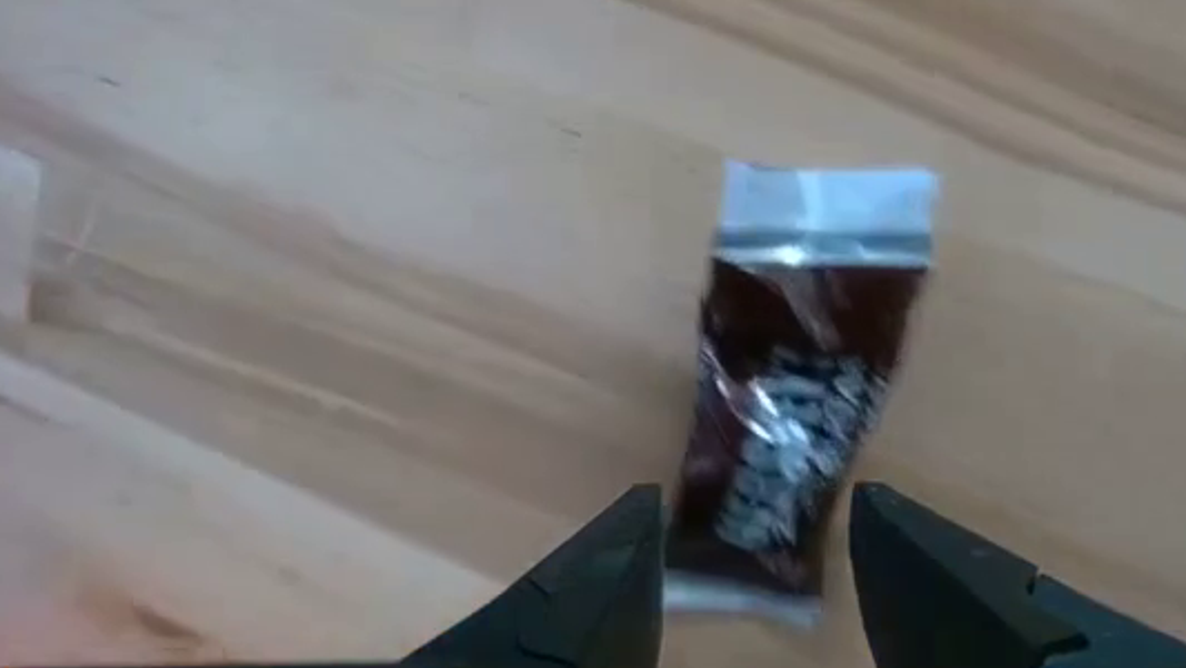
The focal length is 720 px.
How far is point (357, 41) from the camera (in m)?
0.13
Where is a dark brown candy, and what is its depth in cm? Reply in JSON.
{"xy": [791, 435], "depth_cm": 10.8}
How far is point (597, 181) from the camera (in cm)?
12.1
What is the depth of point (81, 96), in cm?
14.1
